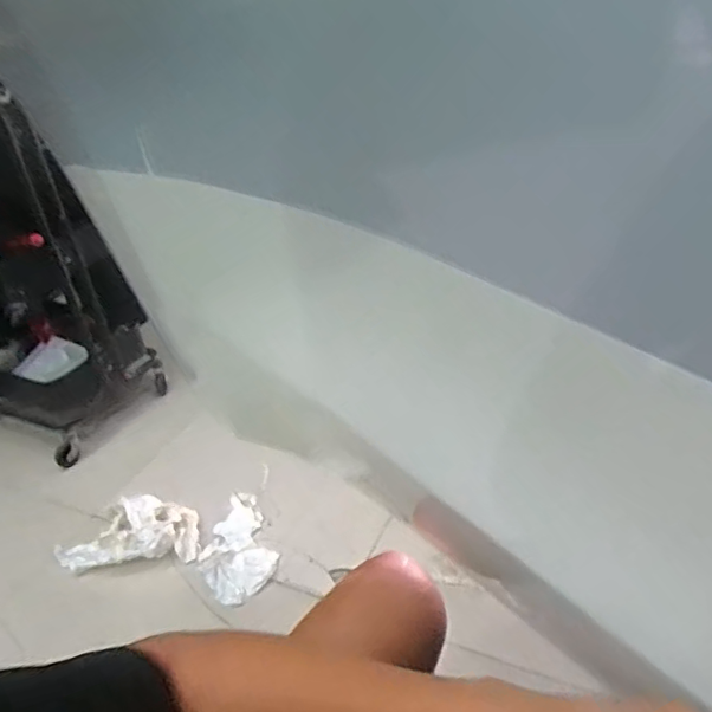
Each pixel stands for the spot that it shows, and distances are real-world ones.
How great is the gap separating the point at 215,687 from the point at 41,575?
4.093ft

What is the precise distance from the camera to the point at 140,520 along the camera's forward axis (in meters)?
1.341

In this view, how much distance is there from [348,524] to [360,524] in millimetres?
28

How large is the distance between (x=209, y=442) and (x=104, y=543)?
0.308m

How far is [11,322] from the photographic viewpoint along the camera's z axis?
1.695 metres

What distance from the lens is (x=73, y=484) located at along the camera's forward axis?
1.594 m

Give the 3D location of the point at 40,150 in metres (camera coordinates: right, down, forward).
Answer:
(-0.689, -0.449, 1.442)

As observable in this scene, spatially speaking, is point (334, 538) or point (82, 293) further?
point (82, 293)

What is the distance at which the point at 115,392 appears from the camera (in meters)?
1.753

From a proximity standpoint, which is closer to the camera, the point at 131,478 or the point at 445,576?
the point at 445,576

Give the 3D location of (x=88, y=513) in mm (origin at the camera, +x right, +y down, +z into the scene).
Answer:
(-610, 360, 1502)

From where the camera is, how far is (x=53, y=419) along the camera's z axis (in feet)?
5.736

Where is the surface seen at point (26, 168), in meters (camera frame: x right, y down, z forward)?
(-0.704, -0.401, 1.409)

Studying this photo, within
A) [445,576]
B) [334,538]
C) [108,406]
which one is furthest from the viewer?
[108,406]

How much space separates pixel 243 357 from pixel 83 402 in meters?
0.899

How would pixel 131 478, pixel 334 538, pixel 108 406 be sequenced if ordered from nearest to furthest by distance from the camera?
pixel 334 538 → pixel 131 478 → pixel 108 406

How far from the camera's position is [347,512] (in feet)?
4.559

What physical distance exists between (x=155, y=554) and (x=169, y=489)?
0.244 m

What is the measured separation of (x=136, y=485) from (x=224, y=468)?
25.9cm

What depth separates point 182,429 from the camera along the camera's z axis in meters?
1.622

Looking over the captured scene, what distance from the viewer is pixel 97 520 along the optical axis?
1474mm

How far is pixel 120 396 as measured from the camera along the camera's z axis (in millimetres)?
1764

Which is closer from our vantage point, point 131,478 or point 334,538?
point 334,538
